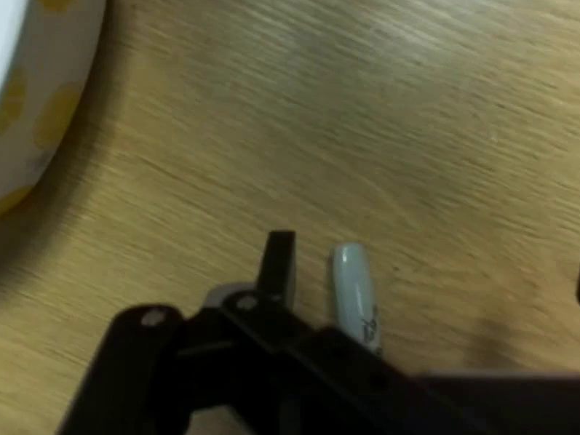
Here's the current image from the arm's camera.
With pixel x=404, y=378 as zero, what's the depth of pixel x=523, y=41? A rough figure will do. approx. 122mm
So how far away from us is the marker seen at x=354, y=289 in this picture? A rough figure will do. approx. 215mm
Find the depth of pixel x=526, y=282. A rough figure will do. approx. 216mm
